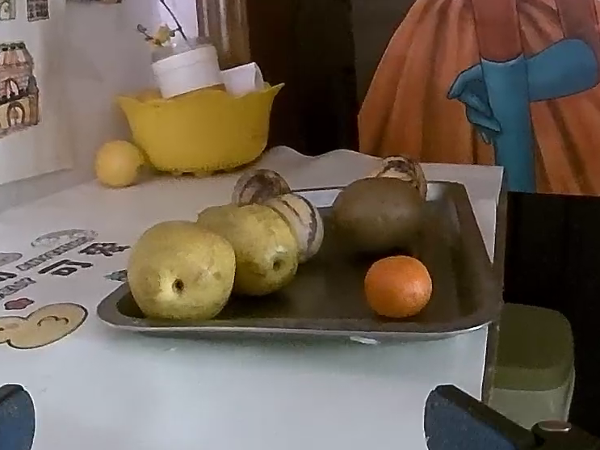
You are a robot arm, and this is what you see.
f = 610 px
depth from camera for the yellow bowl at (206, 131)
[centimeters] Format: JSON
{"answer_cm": 69.5}
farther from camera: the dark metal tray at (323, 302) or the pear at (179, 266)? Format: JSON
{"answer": "dark metal tray"}
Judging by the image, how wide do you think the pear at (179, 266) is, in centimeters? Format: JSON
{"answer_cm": 5.2}
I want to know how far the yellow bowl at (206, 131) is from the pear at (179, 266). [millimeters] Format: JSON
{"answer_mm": 437}
